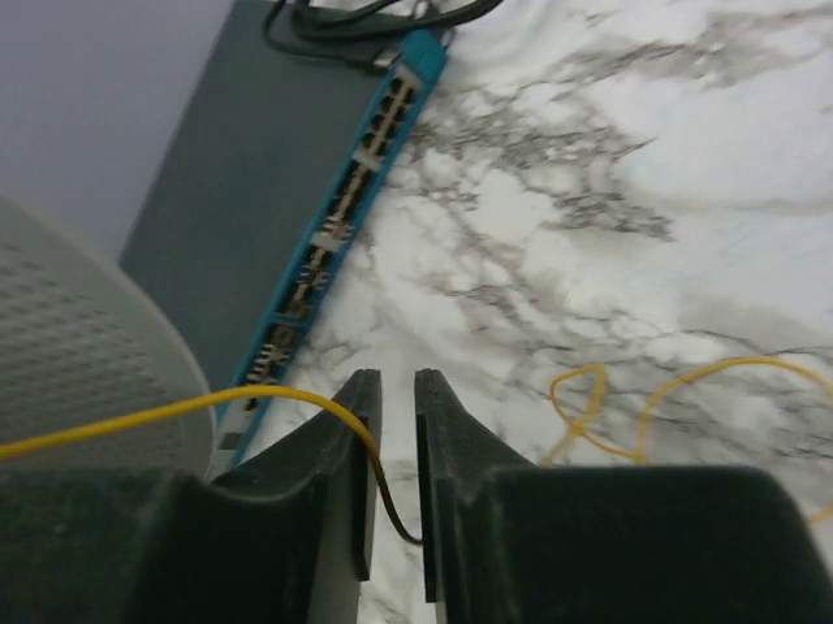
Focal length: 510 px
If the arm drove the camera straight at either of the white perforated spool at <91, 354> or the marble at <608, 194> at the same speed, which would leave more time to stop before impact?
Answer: the marble
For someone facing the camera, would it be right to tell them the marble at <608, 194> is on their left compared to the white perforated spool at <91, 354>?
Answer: yes
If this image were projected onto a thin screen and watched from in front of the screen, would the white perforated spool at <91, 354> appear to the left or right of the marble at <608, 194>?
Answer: left
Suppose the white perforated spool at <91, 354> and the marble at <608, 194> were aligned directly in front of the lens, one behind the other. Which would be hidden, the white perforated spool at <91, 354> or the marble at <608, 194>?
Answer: the marble
